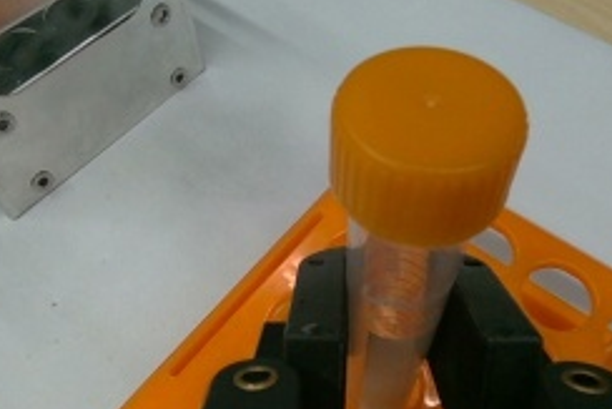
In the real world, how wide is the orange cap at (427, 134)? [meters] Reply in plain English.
My estimate is 0.019 meters.
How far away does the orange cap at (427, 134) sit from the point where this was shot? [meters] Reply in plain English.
Roughly 0.054 meters from the viewpoint.
